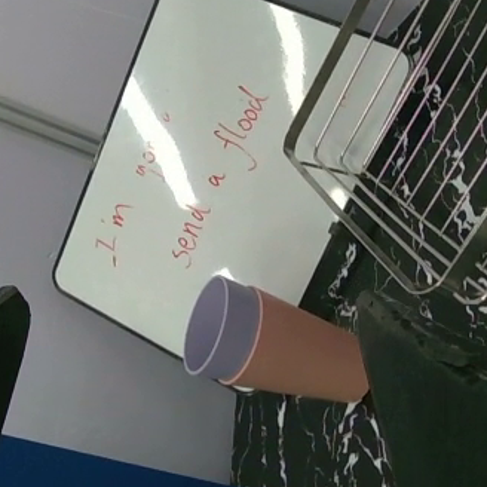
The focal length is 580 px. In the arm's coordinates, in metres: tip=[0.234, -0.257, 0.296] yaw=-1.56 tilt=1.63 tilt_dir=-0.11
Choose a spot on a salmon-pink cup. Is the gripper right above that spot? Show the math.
Salmon-pink cup: at (250, 340)
Going straight down, the gripper lands: right of the image
Error right in the image ~ -0.219 m
Error up in the image ~ 0.185 m
Image right, in the arm's axes = (cos(yaw), sin(yaw)) = (cos(-1.56), sin(-1.56)) = (0.011, -1.000)
Image up, in the arm's axes = (-sin(yaw), cos(yaw)) = (1.000, 0.011)
Move = error right * image right + error up * image up = -0.219 * (0.011, -1.000) + 0.185 * (1.000, 0.011) = (0.183, 0.221) m
New position = tip + move = (0.234, -0.257) + (0.183, 0.221) = (0.417, -0.036) m
Distance to move = sqrt(0.183**2 + 0.221**2) = 0.287 m
Lined up (within 0.02 m)? 0.287 >= 0.02, so no
